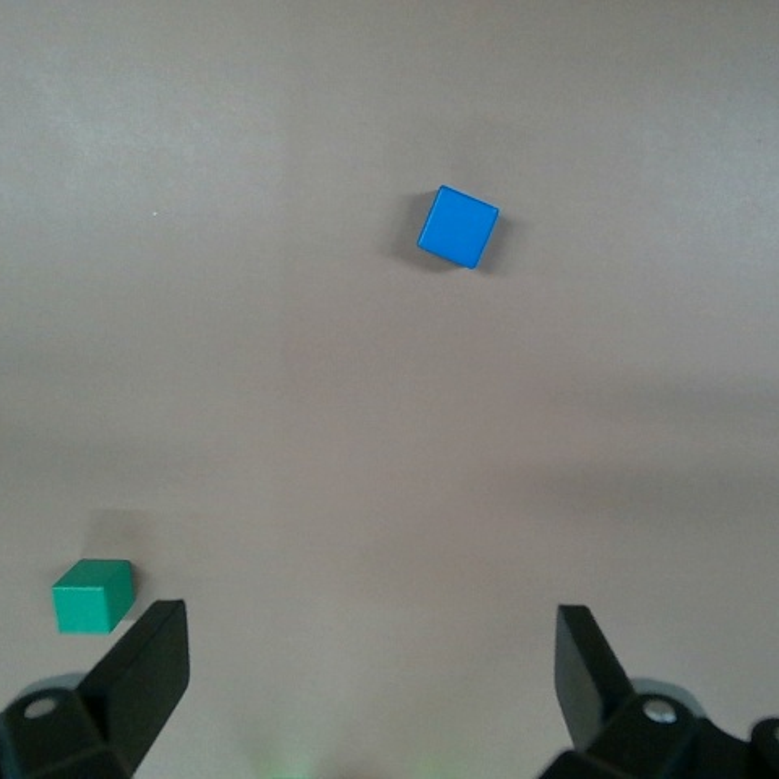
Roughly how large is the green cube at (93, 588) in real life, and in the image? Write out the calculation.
Real size ≈ 6.5 cm
Edges: (93, 560), (93, 632)
Size in pixels = 632 - 560 = 72 px
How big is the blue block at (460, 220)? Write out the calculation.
Real size ≈ 5.0 cm
Edges: (445, 259), (470, 197)
Size in pixels = √((470 - 445)² + (259 - 197)²) = 67 px
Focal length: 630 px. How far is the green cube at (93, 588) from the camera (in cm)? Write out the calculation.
Depth = focal length × real size / size in pixels = 630 × 6.5 / 72 = 56.9 cm
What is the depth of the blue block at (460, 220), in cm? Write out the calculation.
Depth = focal length × real size / size in pixels = 630 × 5.0 / 67 = 47.0 cm
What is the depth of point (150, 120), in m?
0.508
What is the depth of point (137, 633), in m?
0.129
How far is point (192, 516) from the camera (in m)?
0.597
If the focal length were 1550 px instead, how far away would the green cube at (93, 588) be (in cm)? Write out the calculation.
Depth = focal length × real size / size in pixels = 1550 × 6.5 / 72 = 139.9 cm
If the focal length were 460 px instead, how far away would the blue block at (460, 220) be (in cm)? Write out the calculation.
Depth = focal length × real size / size in pixels = 460 × 5.0 / 67 = 34.3 cm
